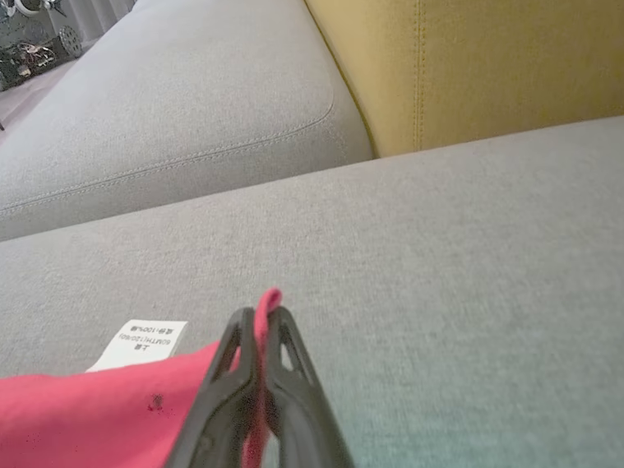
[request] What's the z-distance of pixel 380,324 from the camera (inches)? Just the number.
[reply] 7.1
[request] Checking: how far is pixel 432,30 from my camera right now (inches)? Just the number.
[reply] 15.0
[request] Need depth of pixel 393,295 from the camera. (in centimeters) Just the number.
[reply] 19.2
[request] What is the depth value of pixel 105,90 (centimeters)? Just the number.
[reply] 61.7
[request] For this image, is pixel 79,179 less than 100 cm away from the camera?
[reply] Yes.
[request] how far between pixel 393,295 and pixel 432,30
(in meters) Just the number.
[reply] 0.281
